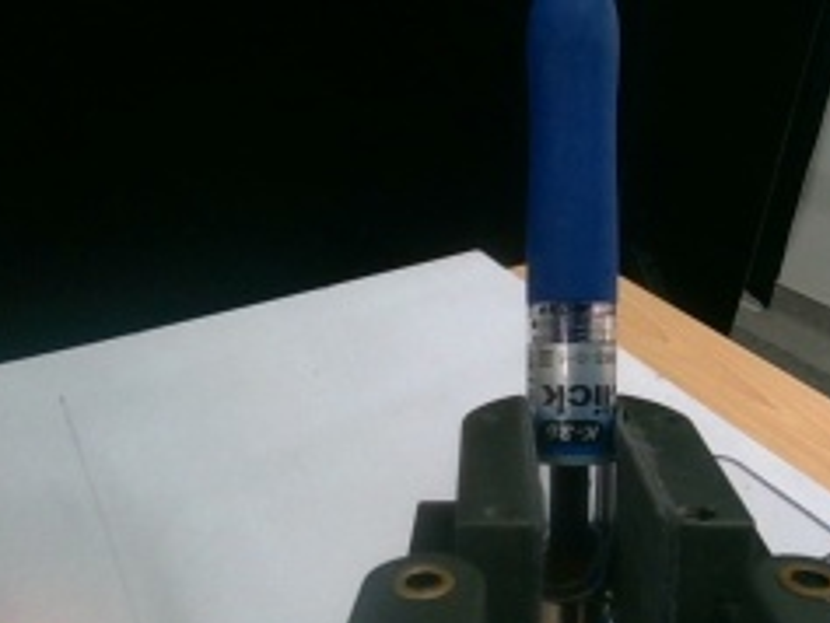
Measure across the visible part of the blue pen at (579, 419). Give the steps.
Actual size ≈ 1.0 cm
Edges: (534, 420), (615, 419)
Size in the image = √((615 − 534)² + (420 − 419)²) = 81 px
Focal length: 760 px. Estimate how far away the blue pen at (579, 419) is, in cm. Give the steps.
Depth = focal length × actual size / size in the image = 760 × 1.0 / 81 = 9.4 cm
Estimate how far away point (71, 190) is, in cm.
61.5
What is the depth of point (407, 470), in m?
0.37
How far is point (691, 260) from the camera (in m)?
1.33
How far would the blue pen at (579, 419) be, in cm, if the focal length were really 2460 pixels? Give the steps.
Depth = focal length × actual size / size in the image = 2460 × 1.0 / 81 = 30.4 cm
